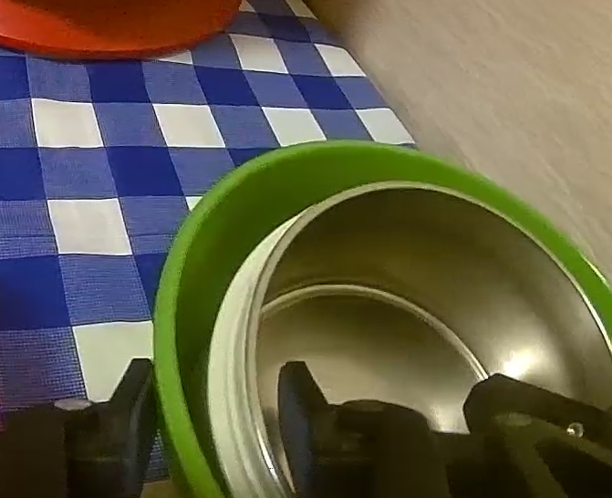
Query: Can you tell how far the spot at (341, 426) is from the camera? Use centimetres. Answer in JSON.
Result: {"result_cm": 10.8}
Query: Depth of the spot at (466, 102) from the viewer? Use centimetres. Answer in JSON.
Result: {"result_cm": 33.4}
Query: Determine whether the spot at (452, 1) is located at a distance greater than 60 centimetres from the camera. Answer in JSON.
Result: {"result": false}
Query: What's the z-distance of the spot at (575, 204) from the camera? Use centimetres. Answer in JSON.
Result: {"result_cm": 28.9}
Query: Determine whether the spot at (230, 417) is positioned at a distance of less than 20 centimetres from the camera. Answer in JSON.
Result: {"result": true}
